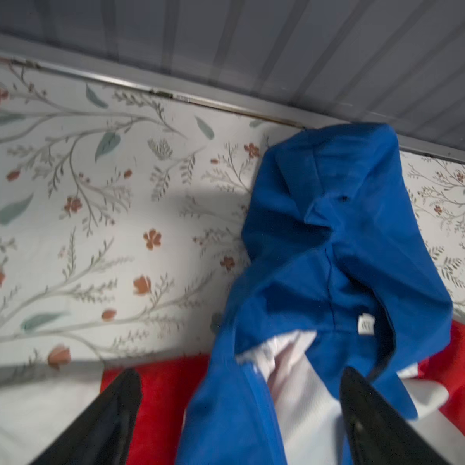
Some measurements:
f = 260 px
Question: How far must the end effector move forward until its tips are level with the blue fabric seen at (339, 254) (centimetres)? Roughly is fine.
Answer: 17 cm

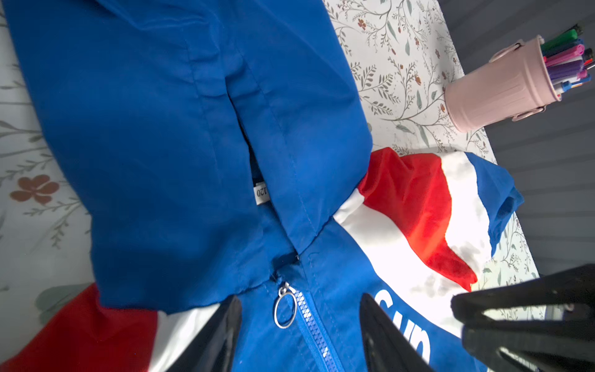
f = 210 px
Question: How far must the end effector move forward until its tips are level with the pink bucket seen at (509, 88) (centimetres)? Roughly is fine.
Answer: 27 cm

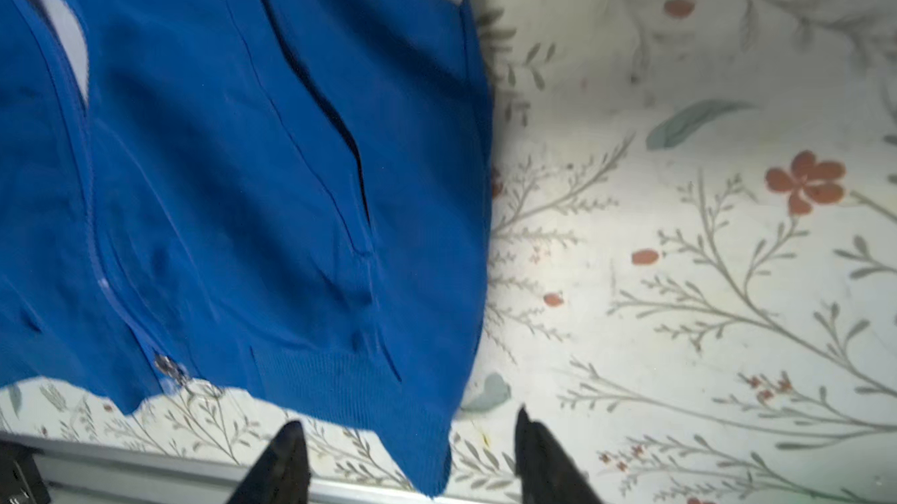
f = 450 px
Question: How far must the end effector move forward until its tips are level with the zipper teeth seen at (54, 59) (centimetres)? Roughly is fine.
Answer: 15 cm

